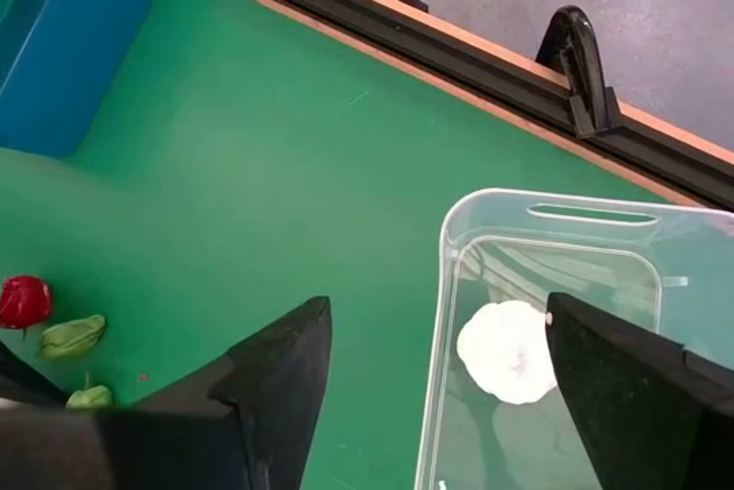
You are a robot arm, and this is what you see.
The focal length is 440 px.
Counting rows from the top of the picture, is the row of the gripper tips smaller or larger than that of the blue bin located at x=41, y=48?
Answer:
The row number is larger for the gripper tips.
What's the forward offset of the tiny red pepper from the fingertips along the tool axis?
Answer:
Roughly 15.3 cm.
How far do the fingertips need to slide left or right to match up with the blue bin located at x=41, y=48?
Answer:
About 21.6 cm left, I think.
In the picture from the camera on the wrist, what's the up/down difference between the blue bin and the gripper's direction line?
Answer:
That's 7.2 cm up, gripper frame.
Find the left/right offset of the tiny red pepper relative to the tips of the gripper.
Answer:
That's 24.7 cm left.
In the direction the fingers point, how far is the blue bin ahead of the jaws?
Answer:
Approx. 18.6 cm.
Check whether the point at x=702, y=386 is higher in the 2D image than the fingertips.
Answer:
No.
